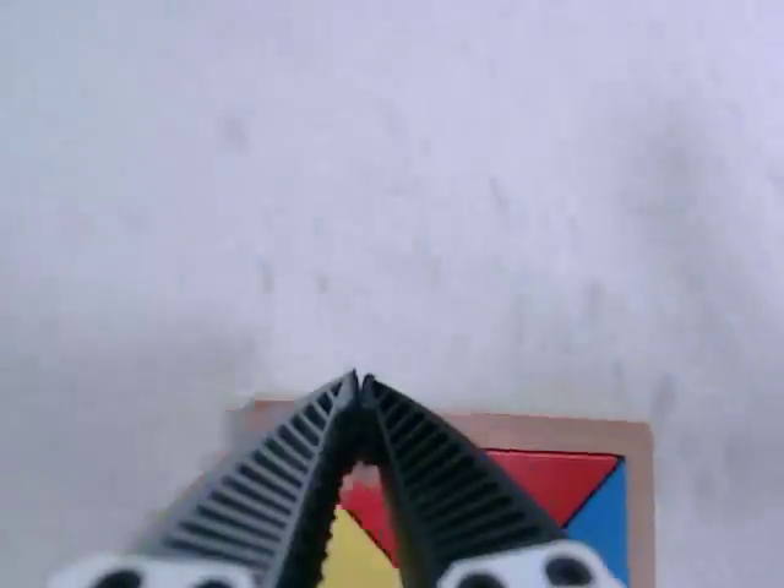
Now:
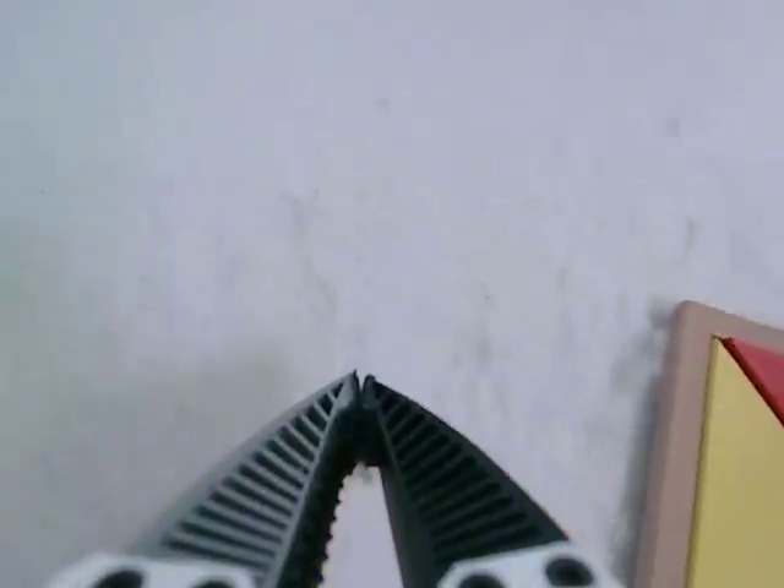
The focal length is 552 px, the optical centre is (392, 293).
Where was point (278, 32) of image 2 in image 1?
out of view
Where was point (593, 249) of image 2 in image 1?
[140, 347]
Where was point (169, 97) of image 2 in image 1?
out of view
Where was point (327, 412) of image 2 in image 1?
on the gripper
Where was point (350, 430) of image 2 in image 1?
on the gripper
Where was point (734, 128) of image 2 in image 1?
[317, 123]
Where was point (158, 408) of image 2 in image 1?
out of view
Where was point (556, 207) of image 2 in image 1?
[86, 299]
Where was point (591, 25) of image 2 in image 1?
out of view
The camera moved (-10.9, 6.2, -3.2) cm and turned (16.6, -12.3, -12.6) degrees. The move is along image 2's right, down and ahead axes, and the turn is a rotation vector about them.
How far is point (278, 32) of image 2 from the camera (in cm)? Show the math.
In image 1: out of view, so can't triangulate
Estimated depth: about 21.7 cm
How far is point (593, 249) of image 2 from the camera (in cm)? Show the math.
In image 1: (140, 347)
Lens distortion: small
Without the rotation = (140, 347) rotated by (-16.6, 12.3, 12.6) degrees = (239, 462)
Parallax in x = 239 - 593 = -354 px
Pixels from centre = 239 - 392 = -153 px
Depth = (focal length * move right - pixels from centre * move ahead) / parallax = (552 * (-10.9) - (-153) * (-3.2)) / (-354) = (-6016.8 - 489.6) / (-354) = -6506.4 / (-354) = 18.4 cm
